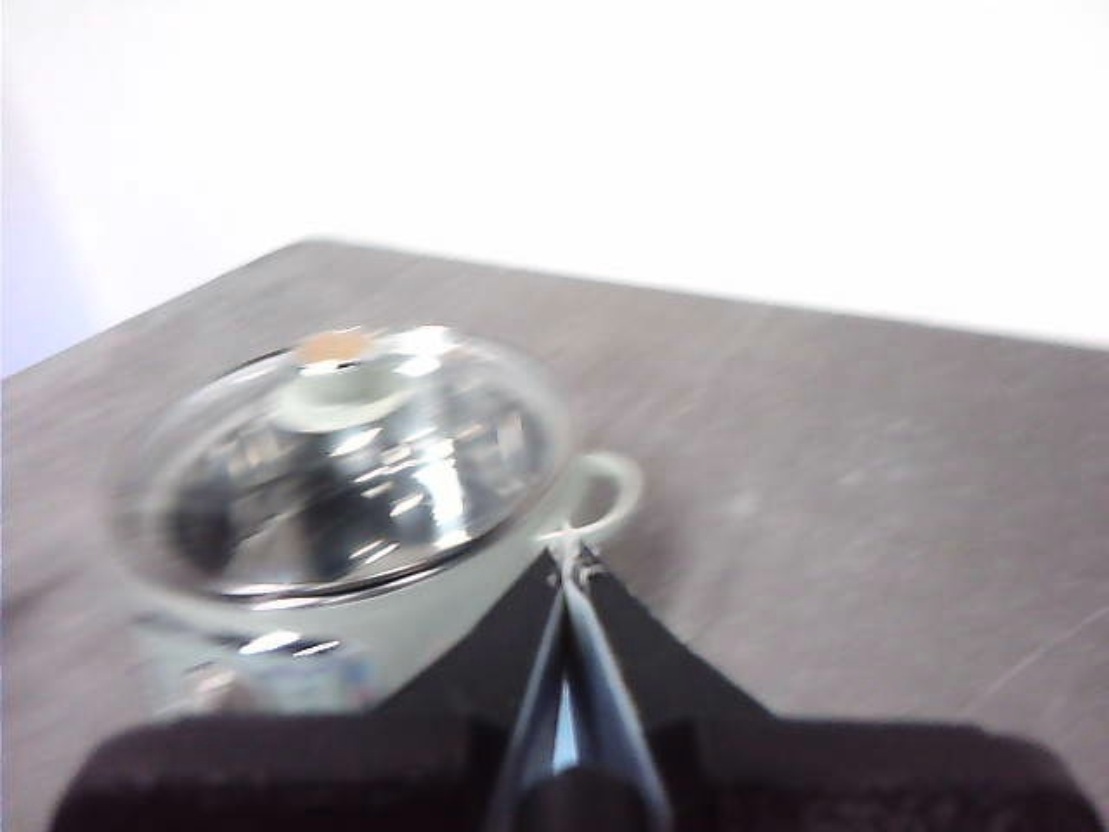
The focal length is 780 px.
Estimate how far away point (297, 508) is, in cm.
49.5
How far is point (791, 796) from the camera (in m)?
0.05
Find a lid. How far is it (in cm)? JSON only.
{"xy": [337, 510], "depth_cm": 51.0}
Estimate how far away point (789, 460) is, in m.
0.60
